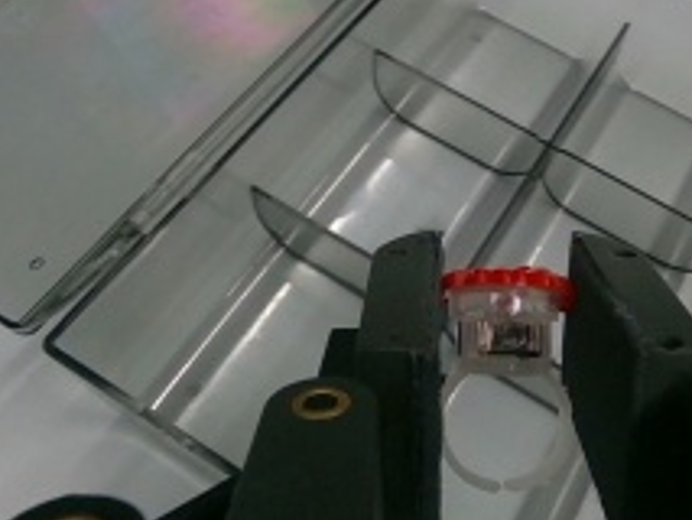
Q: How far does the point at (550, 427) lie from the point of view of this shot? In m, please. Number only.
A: 0.184
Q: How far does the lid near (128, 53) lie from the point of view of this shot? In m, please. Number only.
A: 0.239
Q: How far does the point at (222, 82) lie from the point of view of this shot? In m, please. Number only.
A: 0.234
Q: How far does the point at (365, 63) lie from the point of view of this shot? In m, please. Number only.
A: 0.214
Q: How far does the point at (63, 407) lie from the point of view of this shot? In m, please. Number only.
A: 0.189
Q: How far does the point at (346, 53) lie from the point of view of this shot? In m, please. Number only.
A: 0.198
